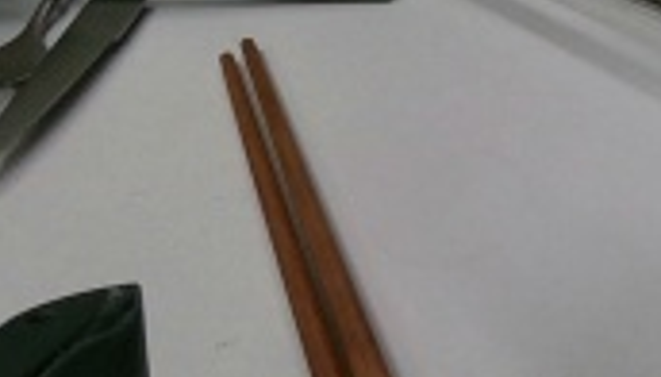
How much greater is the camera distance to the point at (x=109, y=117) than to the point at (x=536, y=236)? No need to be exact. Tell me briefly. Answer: Roughly 76 millimetres farther from the camera.
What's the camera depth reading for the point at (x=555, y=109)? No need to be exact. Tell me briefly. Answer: Around 211 millimetres.
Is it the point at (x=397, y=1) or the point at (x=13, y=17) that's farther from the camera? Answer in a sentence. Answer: The point at (x=13, y=17), it's more distant.
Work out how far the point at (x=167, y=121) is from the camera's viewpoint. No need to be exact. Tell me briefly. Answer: Approximately 249 millimetres.
